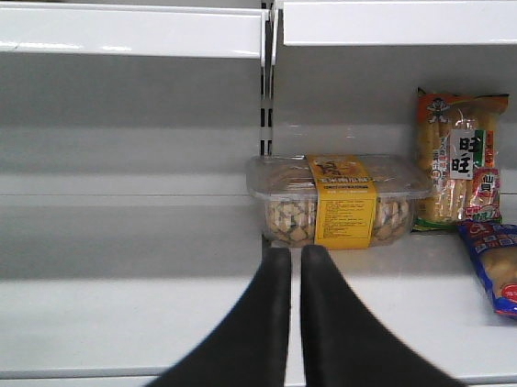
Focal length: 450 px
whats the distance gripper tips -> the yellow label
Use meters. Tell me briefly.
About 0.435 meters straight-line.

